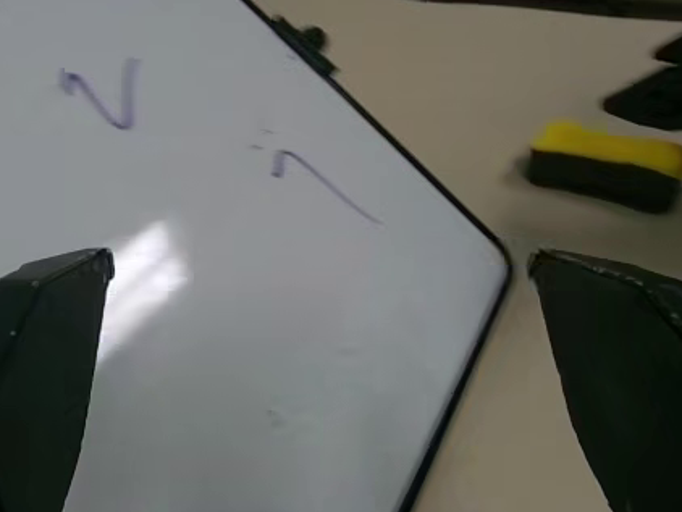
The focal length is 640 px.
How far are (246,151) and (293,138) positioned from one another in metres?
0.022

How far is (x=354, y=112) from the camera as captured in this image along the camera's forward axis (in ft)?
0.823

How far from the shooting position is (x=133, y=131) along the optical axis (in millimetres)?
189

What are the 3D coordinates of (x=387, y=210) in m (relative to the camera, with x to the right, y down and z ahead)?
(0.016, -0.017, 0.235)

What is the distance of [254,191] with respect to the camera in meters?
0.205

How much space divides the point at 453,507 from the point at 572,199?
19.5 centimetres

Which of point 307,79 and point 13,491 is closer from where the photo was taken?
point 13,491

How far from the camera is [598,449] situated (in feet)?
0.292

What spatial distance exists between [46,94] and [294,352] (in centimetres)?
10.5

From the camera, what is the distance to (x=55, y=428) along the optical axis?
7.5 centimetres

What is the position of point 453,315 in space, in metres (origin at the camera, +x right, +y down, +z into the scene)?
(0.039, 0.021, 0.232)

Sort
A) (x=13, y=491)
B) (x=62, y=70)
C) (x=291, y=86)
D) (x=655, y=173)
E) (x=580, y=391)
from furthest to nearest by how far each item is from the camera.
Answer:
(x=655, y=173), (x=291, y=86), (x=62, y=70), (x=580, y=391), (x=13, y=491)

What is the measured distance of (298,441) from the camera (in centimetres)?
17.5

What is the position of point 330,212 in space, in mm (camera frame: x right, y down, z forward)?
(-4, -15, 218)

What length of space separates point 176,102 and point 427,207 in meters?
0.103

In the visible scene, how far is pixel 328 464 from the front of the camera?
17.8cm

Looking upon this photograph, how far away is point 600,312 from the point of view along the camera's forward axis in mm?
88

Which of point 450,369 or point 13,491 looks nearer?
point 13,491

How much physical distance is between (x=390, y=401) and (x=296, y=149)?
0.297 feet

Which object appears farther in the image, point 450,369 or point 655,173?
point 655,173

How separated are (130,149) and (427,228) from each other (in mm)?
114

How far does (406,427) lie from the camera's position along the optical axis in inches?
7.81

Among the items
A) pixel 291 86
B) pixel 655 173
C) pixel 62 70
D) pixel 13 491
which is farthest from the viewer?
pixel 655 173
